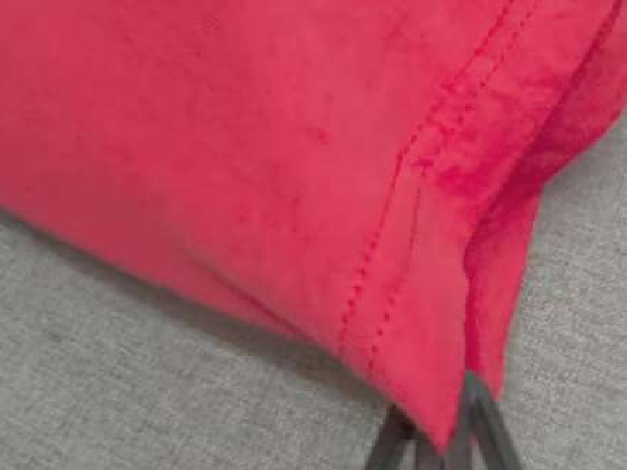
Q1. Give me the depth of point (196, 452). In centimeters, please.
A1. 12.2 cm.

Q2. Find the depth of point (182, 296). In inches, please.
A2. 5.5 in.

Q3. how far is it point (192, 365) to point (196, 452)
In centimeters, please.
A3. 1.7 cm.

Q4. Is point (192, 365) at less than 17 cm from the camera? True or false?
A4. True.

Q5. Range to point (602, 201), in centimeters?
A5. 13.9 cm.

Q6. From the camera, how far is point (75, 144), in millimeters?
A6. 142 mm.

